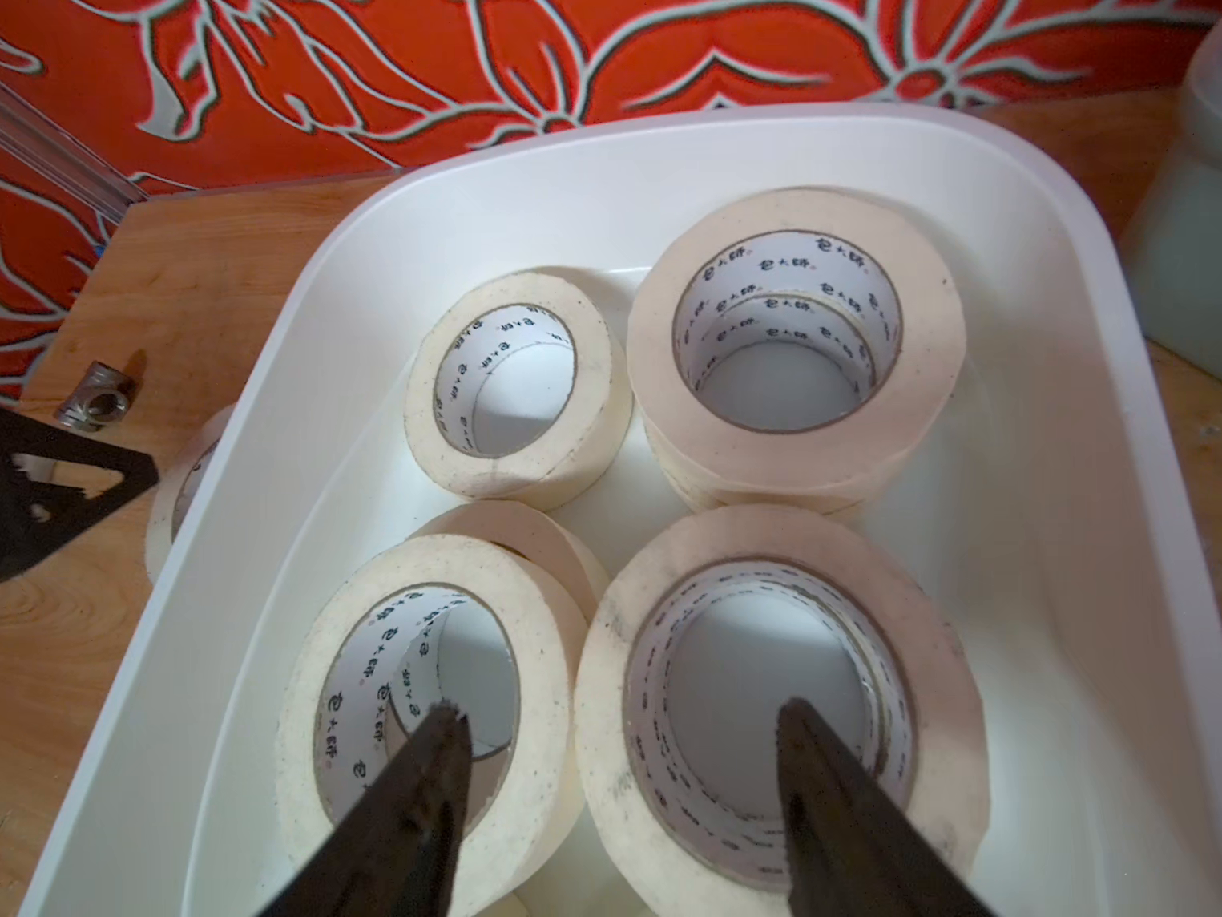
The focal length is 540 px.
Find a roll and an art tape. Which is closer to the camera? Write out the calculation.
Roll: pixel (525, 310), depth: about 29.3 cm
Art tape: pixel (803, 267), depth: about 23.1 cm
Depths: 23.1 < 29.3
Answer: art tape
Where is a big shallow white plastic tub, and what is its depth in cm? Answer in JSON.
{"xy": [1144, 754], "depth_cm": 13.0}
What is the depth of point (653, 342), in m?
0.21
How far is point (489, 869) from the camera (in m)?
0.16
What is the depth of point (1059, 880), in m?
0.16
